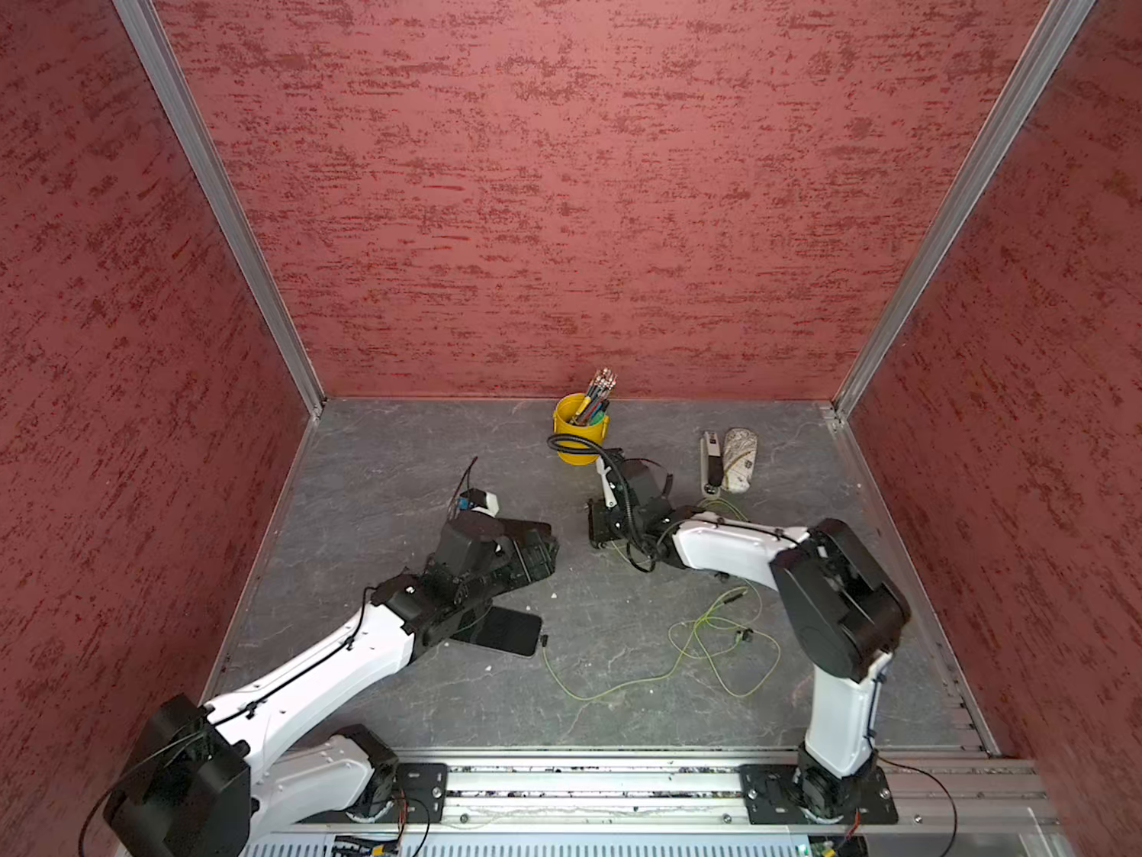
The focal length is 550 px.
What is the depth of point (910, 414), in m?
1.06
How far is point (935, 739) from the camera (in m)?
0.81
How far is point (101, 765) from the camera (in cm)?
68.6
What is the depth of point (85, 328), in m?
0.66
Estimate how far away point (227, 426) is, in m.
0.94
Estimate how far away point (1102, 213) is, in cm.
68.8
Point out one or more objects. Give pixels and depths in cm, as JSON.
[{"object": "pens and pencils bunch", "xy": [593, 408], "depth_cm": 104.9}]
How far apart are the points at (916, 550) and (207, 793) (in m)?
1.13
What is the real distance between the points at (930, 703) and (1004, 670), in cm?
11.6
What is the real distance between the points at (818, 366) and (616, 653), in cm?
76.5
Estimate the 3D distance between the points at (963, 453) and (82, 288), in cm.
128.0
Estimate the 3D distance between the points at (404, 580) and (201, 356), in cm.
56.4
